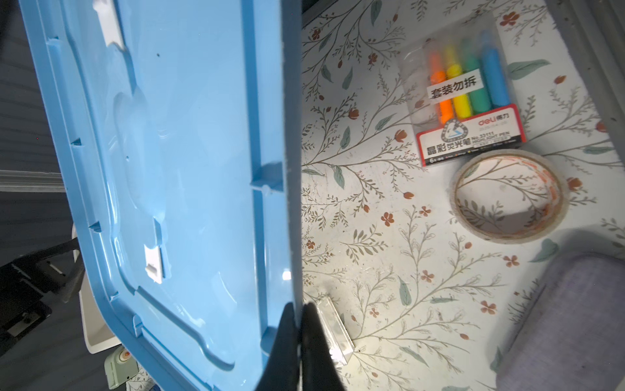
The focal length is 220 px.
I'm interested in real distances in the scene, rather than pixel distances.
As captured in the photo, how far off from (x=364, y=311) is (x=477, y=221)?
7.11 inches

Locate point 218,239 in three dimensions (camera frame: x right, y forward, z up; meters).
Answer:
(-0.043, 0.114, -0.024)

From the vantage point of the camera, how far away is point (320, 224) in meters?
0.35

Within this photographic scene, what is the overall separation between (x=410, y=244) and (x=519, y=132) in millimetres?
156

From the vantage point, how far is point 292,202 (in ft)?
0.24

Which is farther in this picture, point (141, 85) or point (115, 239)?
point (115, 239)

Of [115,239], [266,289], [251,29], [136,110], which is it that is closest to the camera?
[251,29]

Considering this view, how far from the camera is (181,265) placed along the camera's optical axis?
0.464 feet

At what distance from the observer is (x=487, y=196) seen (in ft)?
0.80

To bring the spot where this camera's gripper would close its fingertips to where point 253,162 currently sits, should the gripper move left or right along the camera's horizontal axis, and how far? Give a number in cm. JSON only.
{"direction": "left", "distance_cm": 1.7}

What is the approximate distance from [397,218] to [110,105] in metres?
0.30

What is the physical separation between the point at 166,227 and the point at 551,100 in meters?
0.36

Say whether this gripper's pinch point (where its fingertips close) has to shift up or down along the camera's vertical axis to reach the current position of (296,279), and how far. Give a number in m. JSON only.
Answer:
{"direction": "up", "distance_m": 0.021}

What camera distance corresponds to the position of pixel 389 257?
29.5 centimetres

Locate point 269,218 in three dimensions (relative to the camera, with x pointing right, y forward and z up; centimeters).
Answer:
(-1.3, 8.8, -1.1)

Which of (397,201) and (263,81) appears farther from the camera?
(397,201)

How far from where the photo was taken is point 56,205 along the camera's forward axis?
0.71 metres

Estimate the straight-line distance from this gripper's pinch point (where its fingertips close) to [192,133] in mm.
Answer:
91

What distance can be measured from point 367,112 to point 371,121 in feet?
0.05

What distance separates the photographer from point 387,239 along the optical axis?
296 mm

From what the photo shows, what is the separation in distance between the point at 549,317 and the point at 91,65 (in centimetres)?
40.5

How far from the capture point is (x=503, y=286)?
236 mm

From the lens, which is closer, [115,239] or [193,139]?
[193,139]

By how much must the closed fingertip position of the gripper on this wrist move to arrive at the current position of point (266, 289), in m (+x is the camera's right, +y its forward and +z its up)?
(-0.015, 0.008, 0.007)

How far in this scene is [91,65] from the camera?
0.14 m

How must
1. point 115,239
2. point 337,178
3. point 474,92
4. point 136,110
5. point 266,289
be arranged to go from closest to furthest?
point 266,289
point 136,110
point 115,239
point 474,92
point 337,178

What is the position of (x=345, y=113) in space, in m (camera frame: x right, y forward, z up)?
(0.066, 0.327, 0.108)
